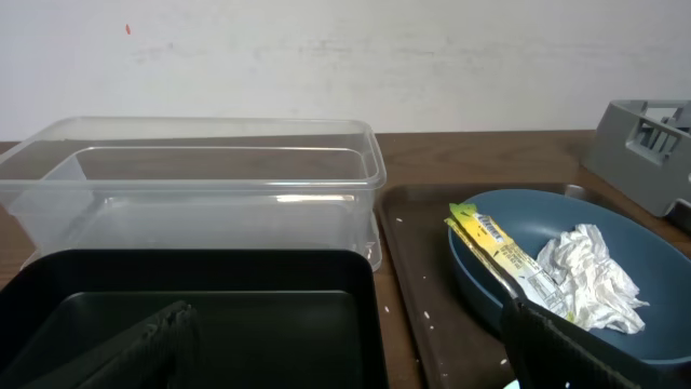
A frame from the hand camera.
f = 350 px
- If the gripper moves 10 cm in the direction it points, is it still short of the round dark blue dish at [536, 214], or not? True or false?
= True.
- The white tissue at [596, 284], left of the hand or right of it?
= right
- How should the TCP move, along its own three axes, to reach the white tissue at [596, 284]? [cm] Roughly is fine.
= 21 right, 13 down, 16 forward
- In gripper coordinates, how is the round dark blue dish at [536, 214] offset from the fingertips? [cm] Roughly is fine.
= 20 right, 11 down, 26 forward
